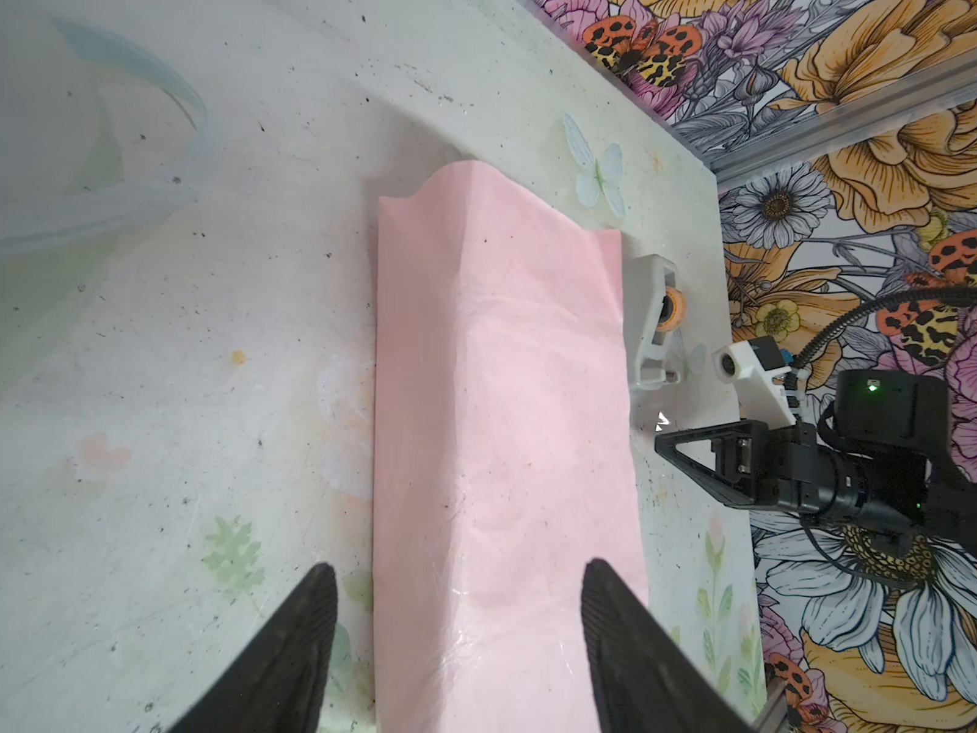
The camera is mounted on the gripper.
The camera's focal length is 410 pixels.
Question: In gripper-forward terms, how far away is the paper seen at [500, 413] from the tips? Give it in cm.
Answer: 9.6 cm

